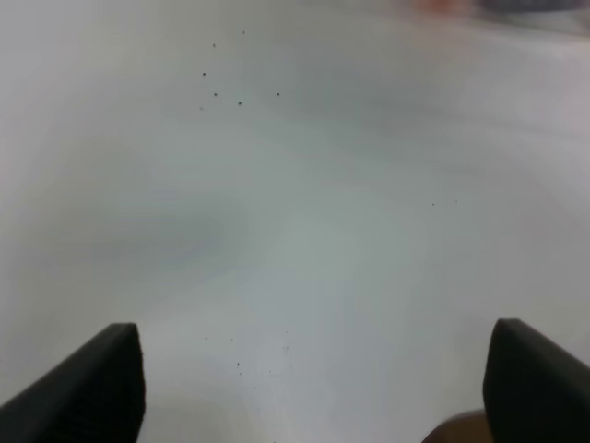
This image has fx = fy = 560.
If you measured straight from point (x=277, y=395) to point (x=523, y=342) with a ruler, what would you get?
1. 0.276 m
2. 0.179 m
2. 0.179 m

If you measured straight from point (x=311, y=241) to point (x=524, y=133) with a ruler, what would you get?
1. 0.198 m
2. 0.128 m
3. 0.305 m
2. 0.128 m

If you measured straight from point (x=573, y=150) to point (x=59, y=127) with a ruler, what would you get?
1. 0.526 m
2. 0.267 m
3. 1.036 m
2. 0.267 m

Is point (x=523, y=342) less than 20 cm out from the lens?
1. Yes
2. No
1. Yes

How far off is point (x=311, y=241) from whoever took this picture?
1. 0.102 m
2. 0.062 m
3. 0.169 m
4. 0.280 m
4. 0.280 m

